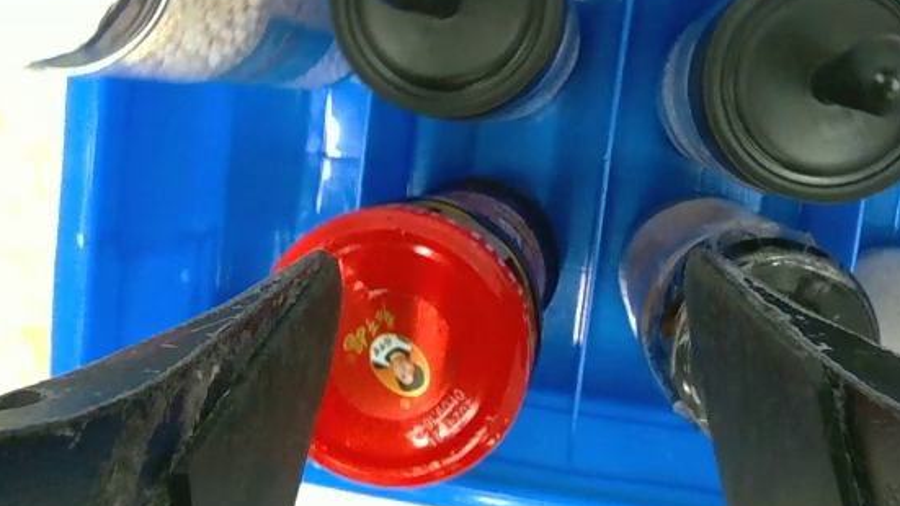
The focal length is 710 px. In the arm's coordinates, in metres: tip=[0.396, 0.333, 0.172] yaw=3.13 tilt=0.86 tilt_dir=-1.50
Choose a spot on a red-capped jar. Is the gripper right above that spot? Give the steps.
Red-capped jar: pixel (446, 255)
Spot straight below the gripper: (550, 215)
Gap right in the picture ~ -0.016 m
Gap up in the picture ~ 0.001 m
Picture right, in the arm's axes = (cos(yaw), sin(yaw)) = (cos(3.13), sin(3.13)) = (-1.000, 0.012)
Picture up, in the arm's axes = (-sin(yaw), cos(yaw)) = (-0.012, -1.000)
Move = gap right * picture right + gap up * picture up = -0.016 * (-1.000, 0.012) + 0.001 * (-0.012, -1.000) = (0.016, -0.001) m
New position = tip + move = (0.396, 0.333) + (0.016, -0.001) = (0.412, 0.332) m
Length of the move = sqrt(0.016**2 + (-0.001)**2) = 0.016 m
Lined up (within 0.02 m)? 0.016 < 0.02, so yes
